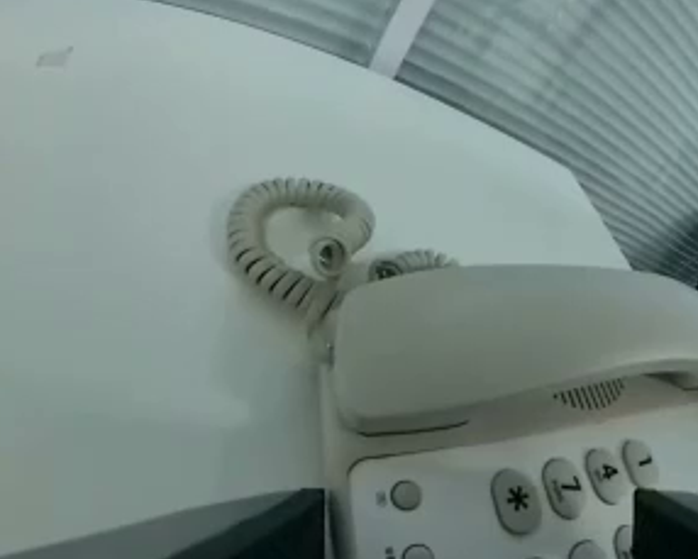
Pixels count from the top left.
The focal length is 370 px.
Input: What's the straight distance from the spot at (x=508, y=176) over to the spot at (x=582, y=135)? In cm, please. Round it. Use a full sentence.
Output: The spot at (x=582, y=135) lies at a distance from the spot at (x=508, y=176) of about 26cm.
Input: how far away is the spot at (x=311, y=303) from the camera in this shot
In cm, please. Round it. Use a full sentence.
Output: The spot at (x=311, y=303) appears at a camera distance of 19cm.
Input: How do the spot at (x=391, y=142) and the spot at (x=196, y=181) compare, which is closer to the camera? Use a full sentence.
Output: The spot at (x=391, y=142) and the spot at (x=196, y=181) differ in depth, and the closer of them is the spot at (x=196, y=181).
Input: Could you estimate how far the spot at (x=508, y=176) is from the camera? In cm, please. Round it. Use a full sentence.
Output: The camera sees the spot at (x=508, y=176) at a depth of 35cm.
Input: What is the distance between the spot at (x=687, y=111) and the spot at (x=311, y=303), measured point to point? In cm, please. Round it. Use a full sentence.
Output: The spot at (x=311, y=303) lies at a distance from the spot at (x=687, y=111) of about 66cm.
